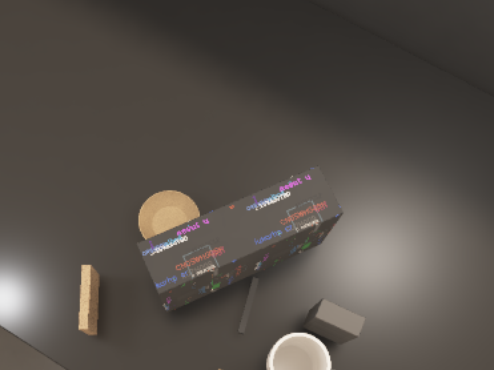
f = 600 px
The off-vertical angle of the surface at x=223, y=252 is 90 degrees.
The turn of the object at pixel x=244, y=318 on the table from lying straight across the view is 75 degrees.
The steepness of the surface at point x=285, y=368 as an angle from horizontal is 0 degrees.
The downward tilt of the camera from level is 70 degrees.
